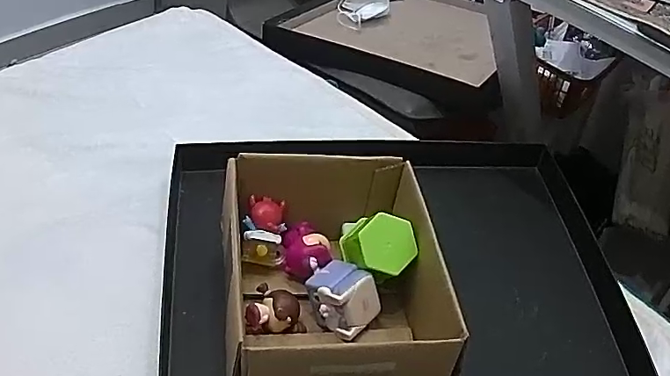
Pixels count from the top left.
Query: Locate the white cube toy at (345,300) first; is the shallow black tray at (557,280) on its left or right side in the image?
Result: right
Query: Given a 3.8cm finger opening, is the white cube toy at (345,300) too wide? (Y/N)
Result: Y
